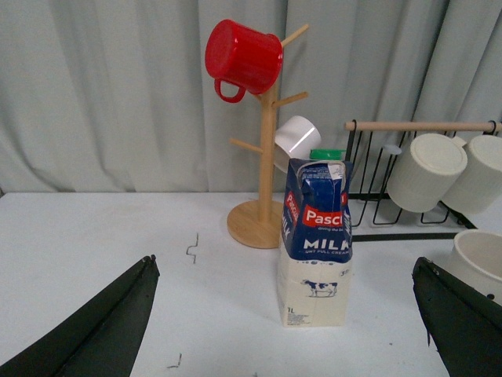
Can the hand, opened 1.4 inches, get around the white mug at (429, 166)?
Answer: No
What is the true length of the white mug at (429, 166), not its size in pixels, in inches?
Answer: Roughly 4.7 inches at its longest.
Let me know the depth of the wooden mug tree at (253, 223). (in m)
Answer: About 0.518 meters from the camera.
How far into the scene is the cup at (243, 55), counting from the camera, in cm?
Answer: It's about 33.7 centimeters away.
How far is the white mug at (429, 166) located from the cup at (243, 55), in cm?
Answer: Roughly 27.7 centimeters.
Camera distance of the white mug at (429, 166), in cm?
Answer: The camera is 40.9 centimeters from the white mug at (429, 166).
